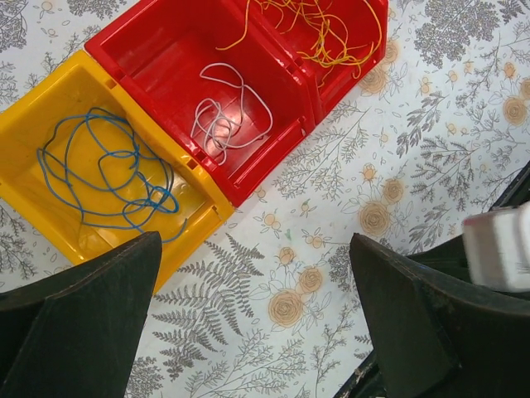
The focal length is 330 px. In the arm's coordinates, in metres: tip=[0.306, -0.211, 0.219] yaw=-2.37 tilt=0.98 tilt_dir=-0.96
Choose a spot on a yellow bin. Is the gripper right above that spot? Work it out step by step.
Yellow bin: at (79, 86)
Spot straight below the gripper: (213, 234)
Error right in the image ≈ -0.118 m
Error up in the image ≈ 0.121 m
Image right, in the arm's axes = (cos(yaw), sin(yaw)) = (cos(-2.37), sin(-2.37)) = (-0.717, -0.697)
Image up, in the arm's axes = (-sin(yaw), cos(yaw)) = (0.697, -0.717)
Move = error right × image right + error up × image up = -0.118 × (-0.717, -0.697) + 0.121 × (0.697, -0.717) = (0.169, -0.005) m
New position = tip + move = (0.306, -0.211) + (0.169, -0.005) = (0.475, -0.216) m
Length of the move = √(0.169² + (-0.005)²) = 0.169 m
Lined up (within 0.02 m)? 0.169 ≥ 0.02, so no
